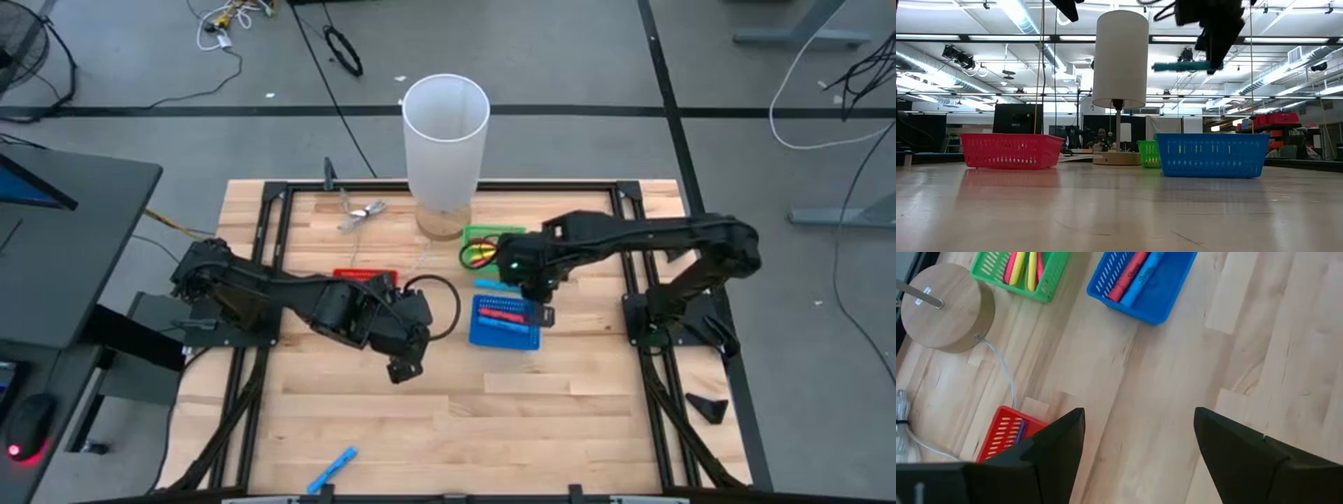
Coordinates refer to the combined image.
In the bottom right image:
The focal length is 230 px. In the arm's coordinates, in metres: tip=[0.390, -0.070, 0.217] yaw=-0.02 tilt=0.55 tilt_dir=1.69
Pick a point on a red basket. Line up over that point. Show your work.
Red basket: pixel (1000, 435)
Going straight down, the gripper lands at: (1143, 423)
Offset right in the image ≈ -0.194 m
Offset up in the image ≈ -0.016 m
Image right, in the arm's axes = (cos(yaw), sin(yaw)) = (cos(-0.02), sin(-0.02)) = (1.000, -0.020)
Image up, in the arm's axes = (-sin(yaw), cos(yaw)) = (0.020, 1.000)
Move = offset right * image right + offset up * image up = -0.194 * (1.000, -0.020) + (-0.016) * (0.020, 1.000) = (-0.194, -0.012) m
Target = tip + move = (0.390, -0.070) + (-0.194, -0.012) = (0.196, -0.082) m
Length of the move = sqrt((-0.194)^2 + (-0.012)^2) = 0.194 m
Lined up before moving (within 0.02 m)? 0.194 >= 0.02, so no
